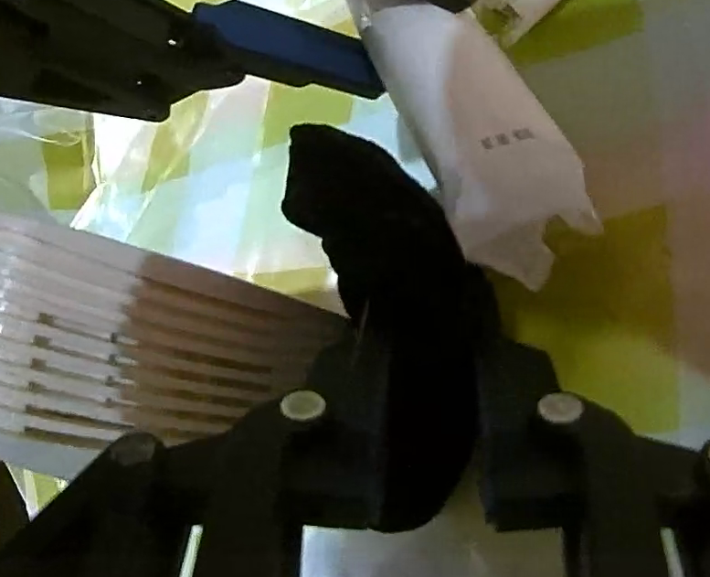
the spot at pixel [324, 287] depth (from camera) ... 19.2 cm
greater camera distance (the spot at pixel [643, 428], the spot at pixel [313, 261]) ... the spot at pixel [313, 261]
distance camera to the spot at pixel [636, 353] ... 11.6 cm
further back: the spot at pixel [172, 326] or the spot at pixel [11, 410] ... the spot at pixel [172, 326]
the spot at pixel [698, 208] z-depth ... 11.2 cm
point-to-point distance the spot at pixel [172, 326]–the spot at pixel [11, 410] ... 4.2 cm
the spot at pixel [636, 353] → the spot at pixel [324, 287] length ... 10.6 cm
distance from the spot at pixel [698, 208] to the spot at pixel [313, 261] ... 12.7 cm
